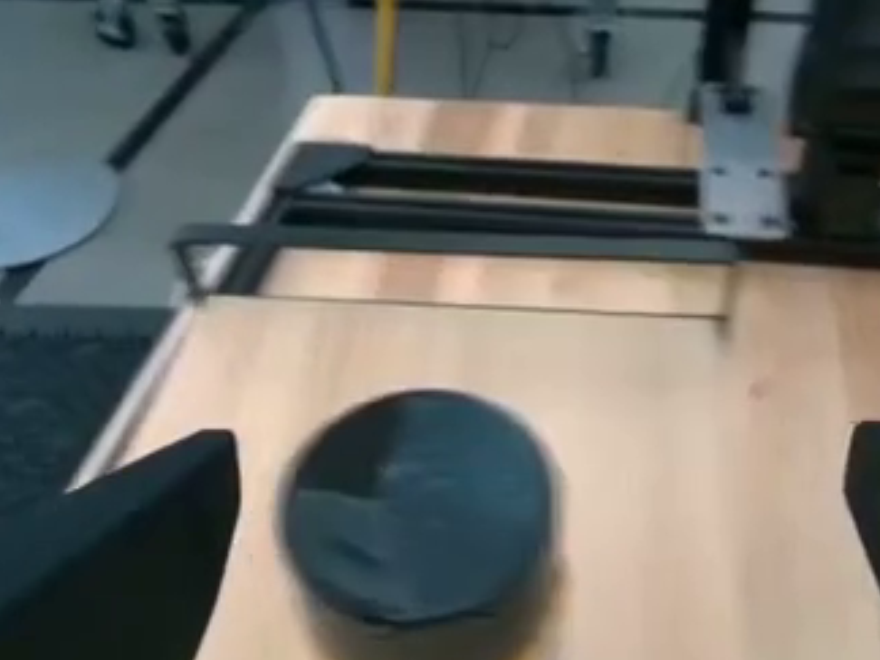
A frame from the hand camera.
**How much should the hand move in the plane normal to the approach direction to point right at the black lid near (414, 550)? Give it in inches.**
Left: 0.8 inches and down: 0.9 inches

